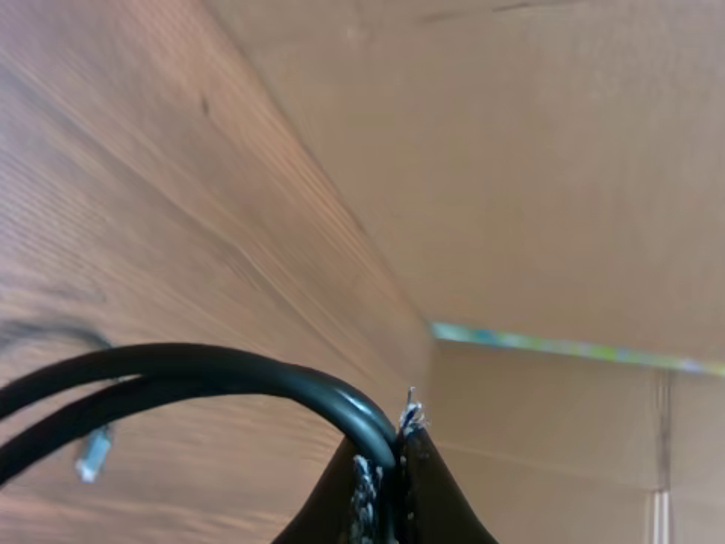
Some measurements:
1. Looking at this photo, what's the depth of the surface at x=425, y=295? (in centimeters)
Around 87.2 centimeters
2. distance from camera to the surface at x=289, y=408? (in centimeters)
Around 56.1 centimeters
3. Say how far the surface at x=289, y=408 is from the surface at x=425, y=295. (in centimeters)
Around 38.4 centimeters
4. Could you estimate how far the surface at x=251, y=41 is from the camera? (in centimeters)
Around 43.8 centimeters
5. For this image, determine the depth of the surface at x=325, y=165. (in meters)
Around 0.588 meters
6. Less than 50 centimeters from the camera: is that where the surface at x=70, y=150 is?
Yes
